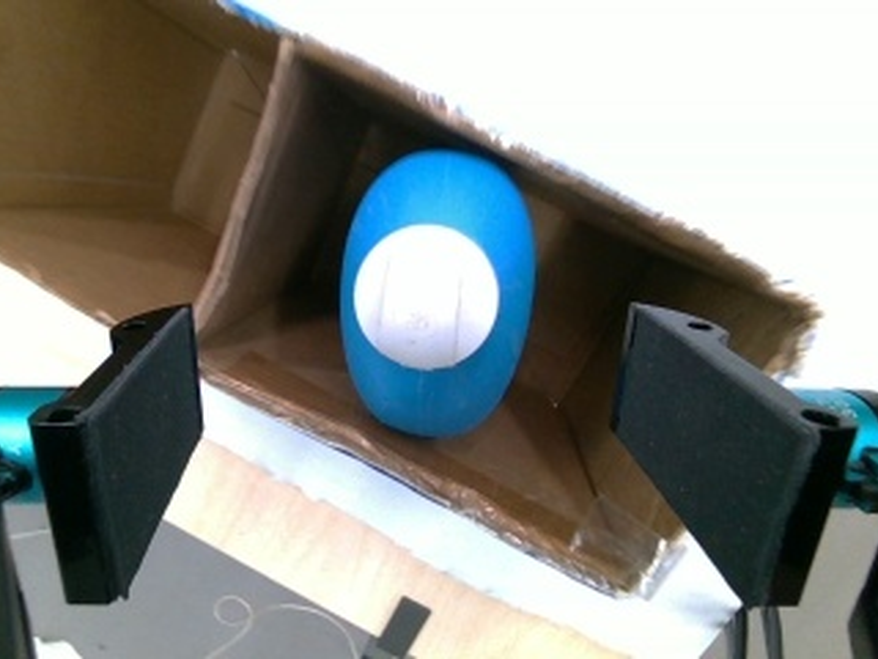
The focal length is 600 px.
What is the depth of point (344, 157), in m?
0.276
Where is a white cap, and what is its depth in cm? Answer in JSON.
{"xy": [434, 292], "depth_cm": 13.0}
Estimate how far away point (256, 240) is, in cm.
19.0
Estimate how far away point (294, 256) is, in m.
0.266
